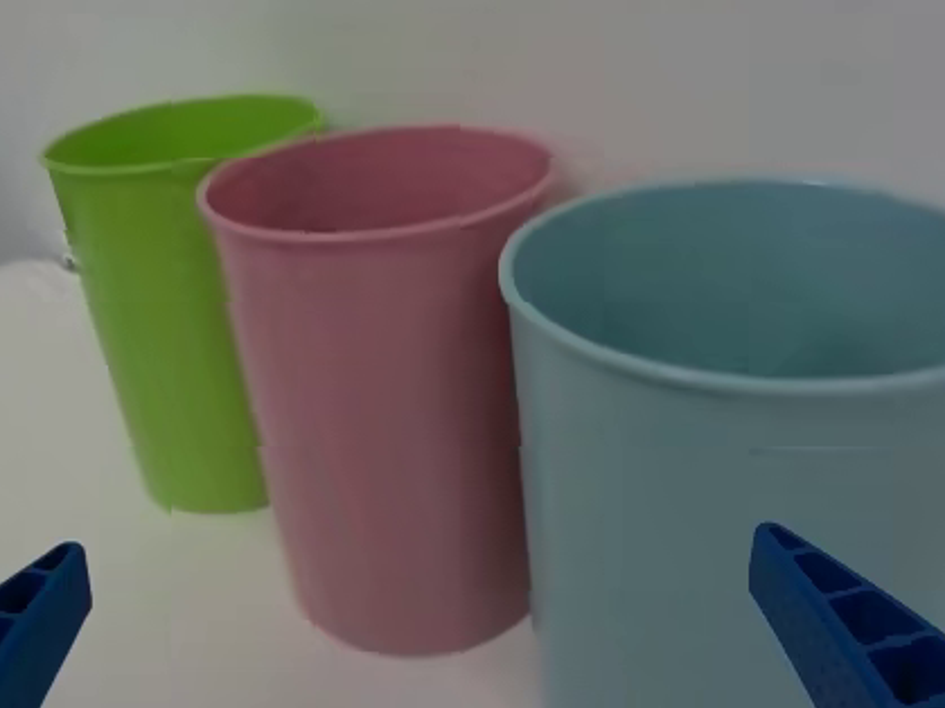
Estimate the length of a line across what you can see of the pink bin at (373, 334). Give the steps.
Actual span ≈ 26.1 cm
Opposite edges: (375, 131), (375, 650)
Span in pixels = 650 − 131 = 519 px
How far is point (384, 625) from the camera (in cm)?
42.4
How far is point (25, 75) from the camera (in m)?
0.828
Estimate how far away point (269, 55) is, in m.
0.571
